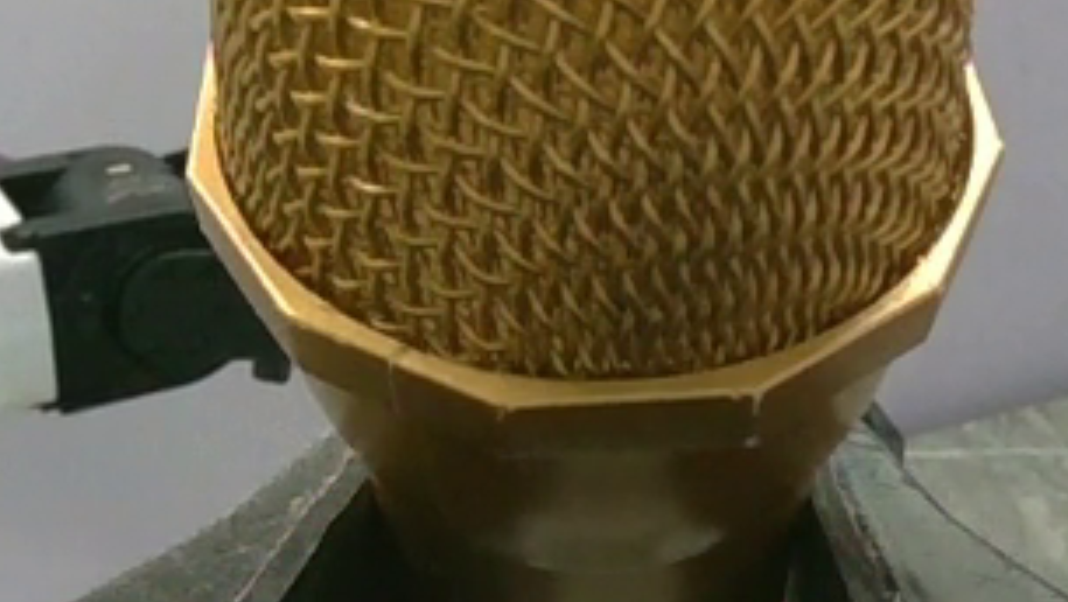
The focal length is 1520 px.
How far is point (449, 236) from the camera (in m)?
0.08
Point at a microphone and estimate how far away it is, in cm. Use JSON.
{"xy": [593, 152], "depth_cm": 7.3}
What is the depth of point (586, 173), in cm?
7.4
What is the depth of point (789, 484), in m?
0.10
